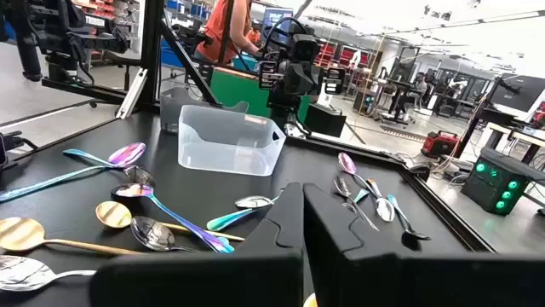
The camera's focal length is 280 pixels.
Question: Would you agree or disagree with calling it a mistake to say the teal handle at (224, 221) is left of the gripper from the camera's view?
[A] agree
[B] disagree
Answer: [B]

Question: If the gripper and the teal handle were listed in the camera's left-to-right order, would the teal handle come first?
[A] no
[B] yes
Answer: [B]

